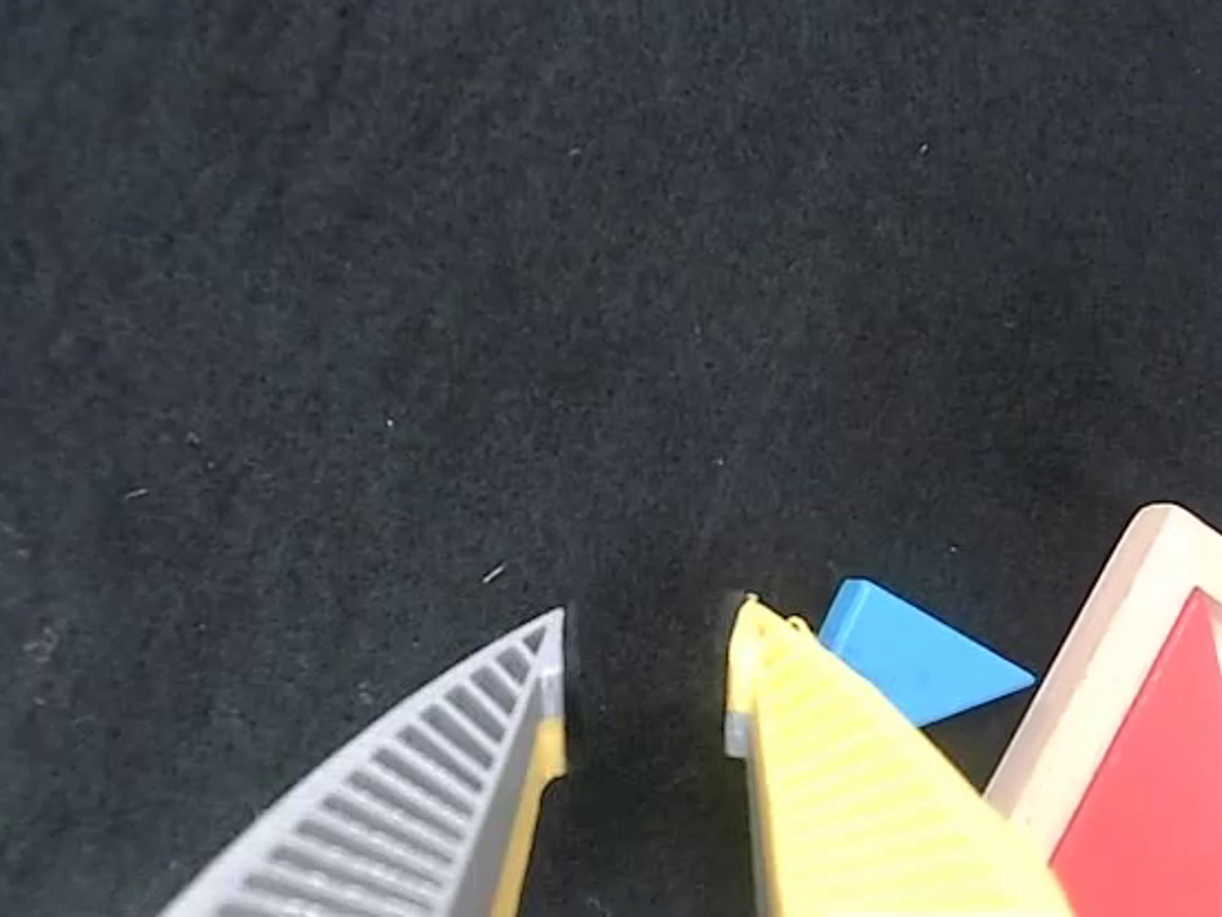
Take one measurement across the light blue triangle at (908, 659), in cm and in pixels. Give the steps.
Actual size ≈ 2.9 cm
Edges: (828, 613), (984, 704)
Size in pixels = √((984 - 828)² + (704 - 613)²) = 181 px
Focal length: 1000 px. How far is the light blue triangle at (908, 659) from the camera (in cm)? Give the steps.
Depth = focal length · actual size / size in pixels = 1000 · 2.9 / 181 = 16.0 cm
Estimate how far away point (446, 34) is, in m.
0.156
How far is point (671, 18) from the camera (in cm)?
16.3
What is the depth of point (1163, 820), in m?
0.153
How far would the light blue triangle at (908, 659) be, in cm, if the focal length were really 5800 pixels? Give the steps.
Depth = focal length · actual size / size in pixels = 5800 · 2.9 / 181 = 92.9 cm
